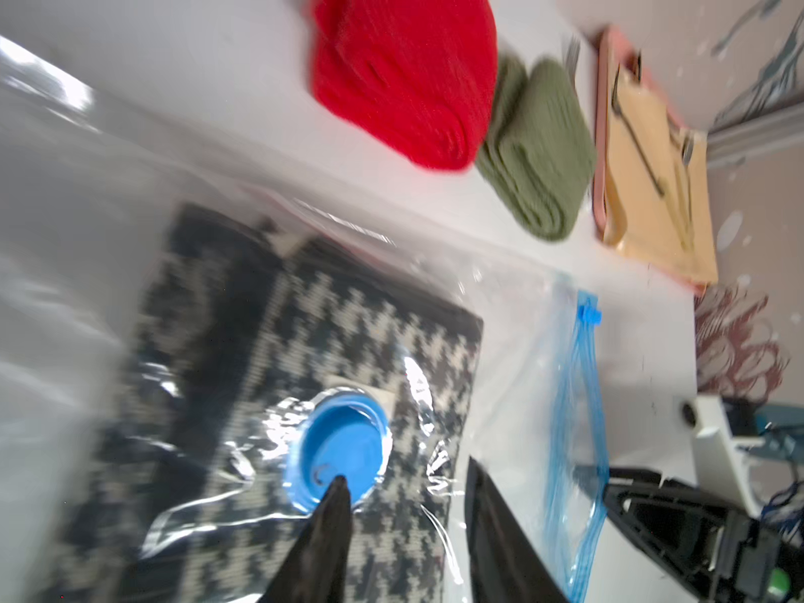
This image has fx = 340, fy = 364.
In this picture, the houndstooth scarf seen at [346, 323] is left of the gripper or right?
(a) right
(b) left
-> (b) left
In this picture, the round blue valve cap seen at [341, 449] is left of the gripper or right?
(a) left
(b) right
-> (a) left
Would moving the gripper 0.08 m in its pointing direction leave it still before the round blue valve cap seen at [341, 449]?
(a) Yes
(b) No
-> (b) No
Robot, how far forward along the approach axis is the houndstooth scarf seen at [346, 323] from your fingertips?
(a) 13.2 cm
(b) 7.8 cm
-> (b) 7.8 cm
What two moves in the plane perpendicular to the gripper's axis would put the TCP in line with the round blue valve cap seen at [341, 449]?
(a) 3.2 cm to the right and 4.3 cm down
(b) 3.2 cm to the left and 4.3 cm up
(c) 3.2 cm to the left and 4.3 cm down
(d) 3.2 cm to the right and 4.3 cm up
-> (c) 3.2 cm to the left and 4.3 cm down
